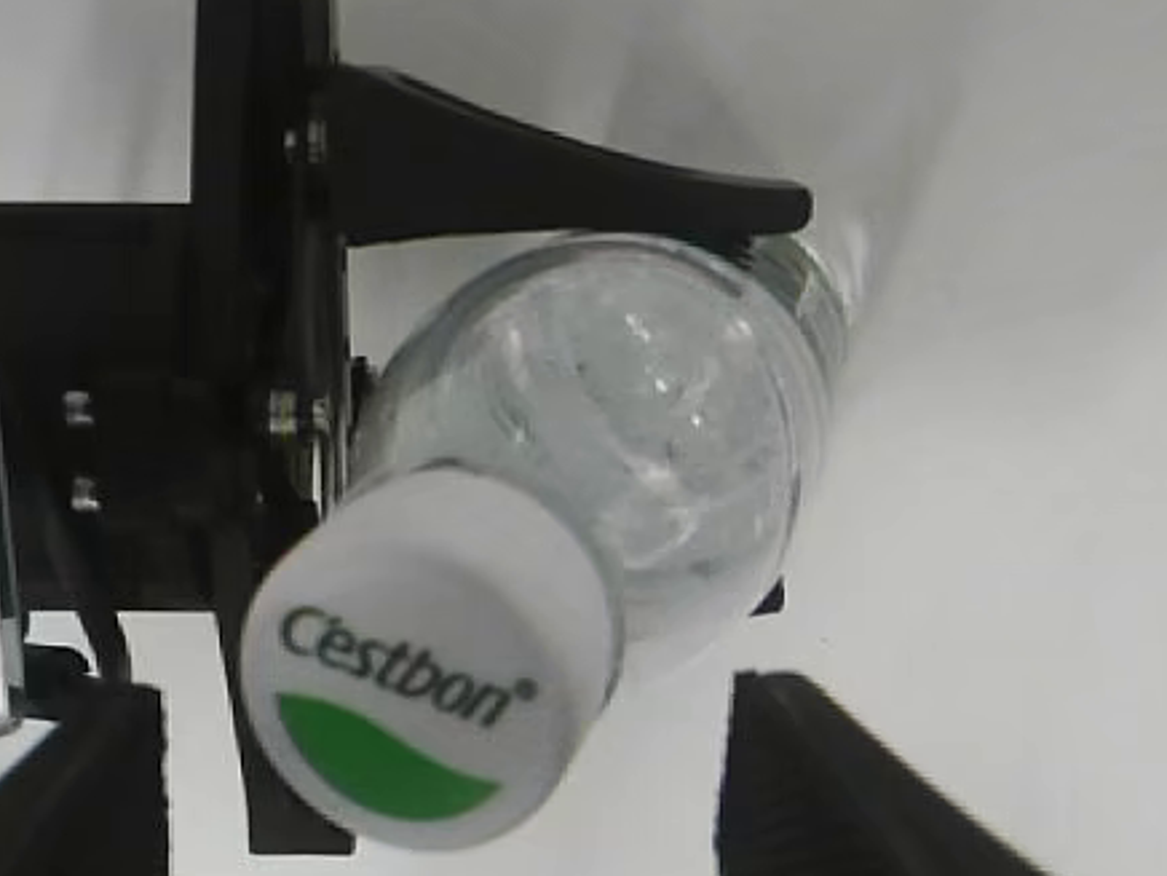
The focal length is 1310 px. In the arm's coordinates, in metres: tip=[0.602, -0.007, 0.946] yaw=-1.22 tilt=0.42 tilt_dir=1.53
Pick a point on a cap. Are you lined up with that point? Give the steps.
Cap: pixel (429, 673)
Where the gripper would land: (446, 777)
Error right in the picture: about -0.002 m
Error up in the picture: about 0.010 m
Picture right, in the arm's axes = (cos(yaw), sin(yaw)) = (cos(-1.22), sin(-1.22)) = (0.344, -0.939)
Picture up, in the arm's axes = (-sin(yaw), cos(yaw)) = (0.939, 0.344)
Move = error right * picture right + error up * picture up = -0.002 * (0.344, -0.939) + 0.010 * (0.939, 0.344) = (0.009, 0.005) m
Target = tip + move = (0.602, -0.007) + (0.009, 0.005) = (0.611, -0.002) m
Length of the move = sqrt(0.009^2 + 0.005^2) = 0.010 m
Lined up (within 0.02 m)? 0.010 < 0.02, so yes
